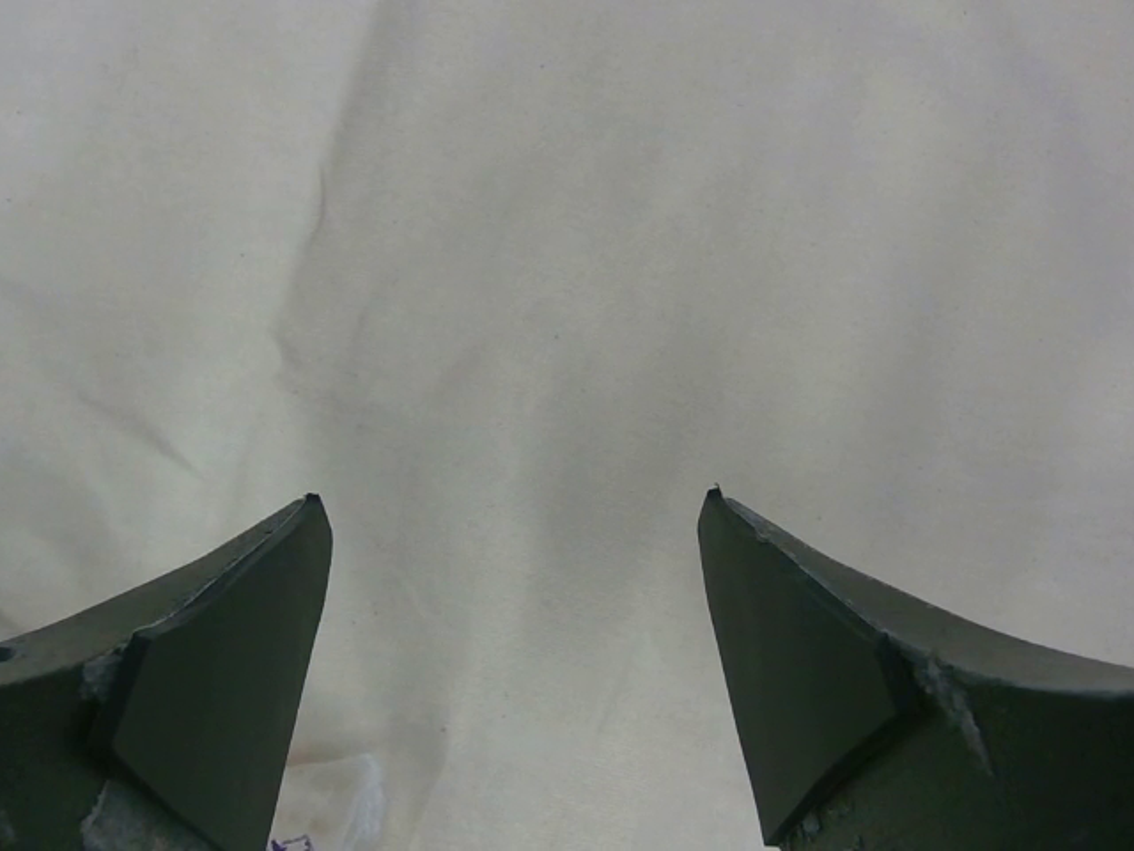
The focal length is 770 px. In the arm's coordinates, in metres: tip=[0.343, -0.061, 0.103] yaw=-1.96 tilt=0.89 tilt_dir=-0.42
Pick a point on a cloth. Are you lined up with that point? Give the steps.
Cloth: at (500, 266)
Spot straight below the gripper: (503, 480)
Error right in the picture ≈ -0.002 m
Error up in the picture ≈ 0.067 m
Picture right, in the arm's axes = (cos(yaw), sin(yaw)) = (cos(-1.96), sin(-1.96)) = (-0.379, -0.925)
Picture up, in the arm's axes = (-sin(yaw), cos(yaw)) = (0.925, -0.379)
Move = error right · picture right + error up · picture up = -0.002 · (-0.379, -0.925) + 0.067 · (0.925, -0.379) = (0.063, -0.024) m
Goal = tip + move = (0.343, -0.061) + (0.063, -0.024) = (0.406, -0.085) m
Distance to move = √(0.063² + (-0.024)²) = 0.067 m
Lined up (within 0.02 m)? 0.067 ≥ 0.02, so no
